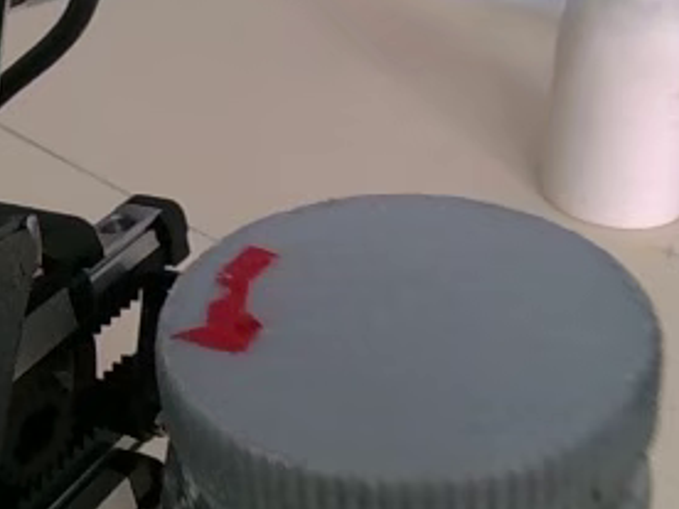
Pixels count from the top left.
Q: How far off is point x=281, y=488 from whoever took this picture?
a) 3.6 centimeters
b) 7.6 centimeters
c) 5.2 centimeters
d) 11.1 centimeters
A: b
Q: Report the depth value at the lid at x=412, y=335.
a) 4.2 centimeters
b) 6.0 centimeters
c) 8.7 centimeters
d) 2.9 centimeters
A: c
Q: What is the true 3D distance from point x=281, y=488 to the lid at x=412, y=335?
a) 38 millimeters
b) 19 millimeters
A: b
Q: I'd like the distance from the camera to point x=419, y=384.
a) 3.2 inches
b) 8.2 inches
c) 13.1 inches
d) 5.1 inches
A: a
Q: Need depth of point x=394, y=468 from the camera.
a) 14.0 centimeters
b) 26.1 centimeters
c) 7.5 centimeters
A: c
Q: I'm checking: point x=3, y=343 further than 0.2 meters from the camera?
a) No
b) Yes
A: a
